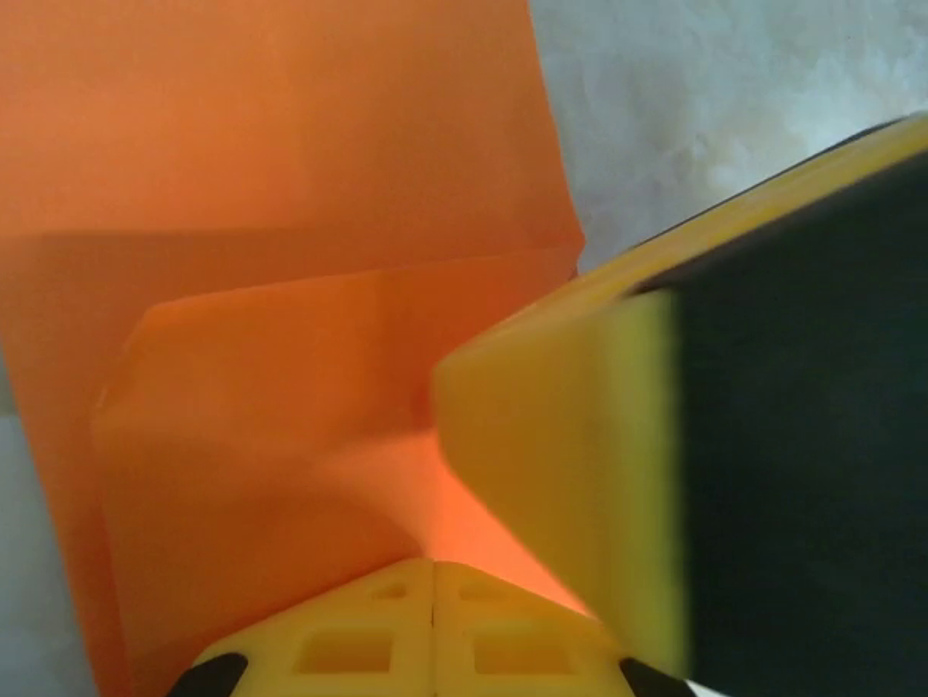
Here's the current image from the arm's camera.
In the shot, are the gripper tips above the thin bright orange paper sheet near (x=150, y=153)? no
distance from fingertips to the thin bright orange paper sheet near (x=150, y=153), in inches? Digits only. 2.9
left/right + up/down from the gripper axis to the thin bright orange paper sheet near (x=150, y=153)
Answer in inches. left: 1.4; up: 2.5
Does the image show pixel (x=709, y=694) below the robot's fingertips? yes
